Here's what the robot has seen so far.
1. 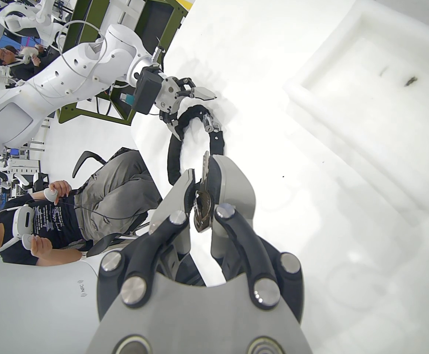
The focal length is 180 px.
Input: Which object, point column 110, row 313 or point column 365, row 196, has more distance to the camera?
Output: Of point column 110, row 313 and point column 365, row 196, the more distant from the viewpoint is point column 365, row 196.
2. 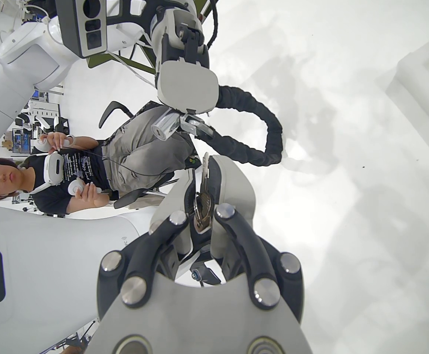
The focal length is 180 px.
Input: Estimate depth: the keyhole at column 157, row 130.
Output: The camera sees the keyhole at column 157, row 130 at a depth of 15.8cm.
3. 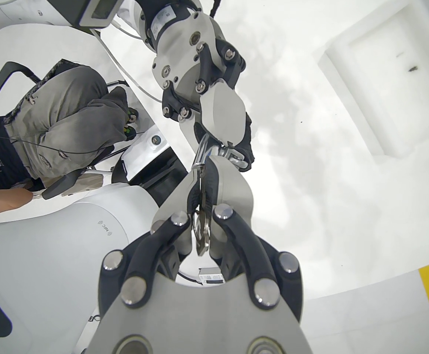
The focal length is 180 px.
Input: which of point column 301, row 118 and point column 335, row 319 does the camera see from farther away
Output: Of the pair point column 301, row 118 and point column 335, row 319, the one farther out is point column 335, row 319.
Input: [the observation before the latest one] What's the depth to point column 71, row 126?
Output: The camera is separated from point column 71, row 126 by 393.8cm.
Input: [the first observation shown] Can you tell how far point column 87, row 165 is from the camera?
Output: Point column 87, row 165 is at a depth of 258.7cm.
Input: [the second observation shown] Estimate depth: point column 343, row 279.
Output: In camera coordinates, point column 343, row 279 has a depth of 31.1cm.
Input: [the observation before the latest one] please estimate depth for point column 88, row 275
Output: The z-distance from the camera to point column 88, row 275 is 31.4cm.
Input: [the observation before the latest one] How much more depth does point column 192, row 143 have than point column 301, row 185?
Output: Depth-wise, point column 192, row 143 exceeds point column 301, row 185 by 63.9cm.
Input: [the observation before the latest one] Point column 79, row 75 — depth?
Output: Along the camera's viewing axis, point column 79, row 75 is 345.2cm out.
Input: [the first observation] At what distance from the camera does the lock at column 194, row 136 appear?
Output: As far as I can tell, the lock at column 194, row 136 is 46.1cm from the camera.
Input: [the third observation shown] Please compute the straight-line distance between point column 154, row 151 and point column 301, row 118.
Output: A string stretched from point column 154, row 151 to point column 301, row 118 would measure 66.5cm.
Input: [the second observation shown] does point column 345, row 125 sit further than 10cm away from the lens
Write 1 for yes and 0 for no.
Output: 1
